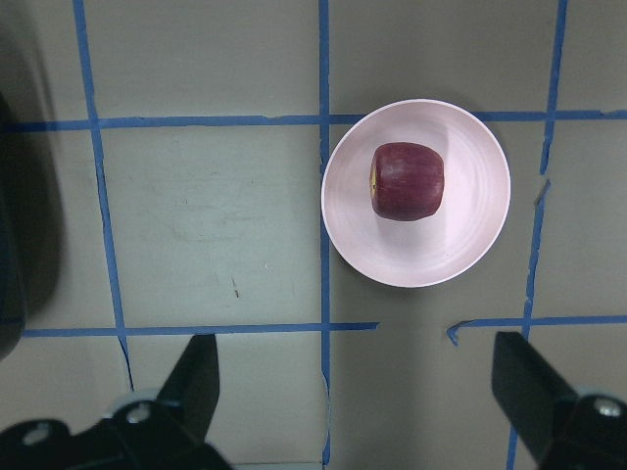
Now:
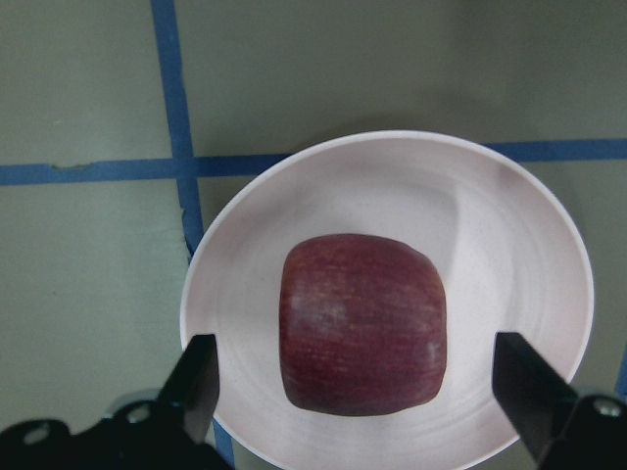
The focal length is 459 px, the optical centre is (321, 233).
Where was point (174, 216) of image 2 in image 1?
[316, 143]
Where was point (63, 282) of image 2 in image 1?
[257, 176]
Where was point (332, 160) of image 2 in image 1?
[394, 113]
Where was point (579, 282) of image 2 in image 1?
[503, 173]
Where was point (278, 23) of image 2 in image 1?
[372, 57]
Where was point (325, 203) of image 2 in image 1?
[388, 136]
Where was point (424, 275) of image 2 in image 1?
[434, 154]
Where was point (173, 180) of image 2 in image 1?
[318, 125]
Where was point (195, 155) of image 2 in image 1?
[329, 113]
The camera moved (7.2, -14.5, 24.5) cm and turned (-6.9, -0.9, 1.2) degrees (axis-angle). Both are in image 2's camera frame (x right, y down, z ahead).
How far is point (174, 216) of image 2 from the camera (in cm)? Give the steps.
In image 1: (316, 143)
Lens distortion: small
With the camera's turn undone = (316, 143) rotated by (6.9, 0.9, -1.2) degrees = (321, 84)
Disparity in x = 321 - 174 = 147 px
Pixels from centre = 321 - 321 = 0 px
Depth = (focal length * move right - pixels from centre * move ahead) / disparity = (459 * 7.2 - 0 * 24.5) / 147 = (3304.8 - 0) / 147 = 3304.8 / 147 = 22.5 cm
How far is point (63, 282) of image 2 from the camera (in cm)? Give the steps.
In image 1: (257, 176)
Lens distortion: small
With the camera's turn undone = (257, 176) rotated by (6.9, 0.9, -1.2) degrees = (261, 120)
Disparity in x = 261 - 63 = 198 px
Pixels from centre = 261 - 321 = -60 px
Depth = (focal length * move right - pixels from centre * move ahead) / disparity = (459 * 7.2 - (-60) * 24.5) / 198 = (3304.8 - (-1470)) / 198 = 4774.8 / 198 = 24.1 cm
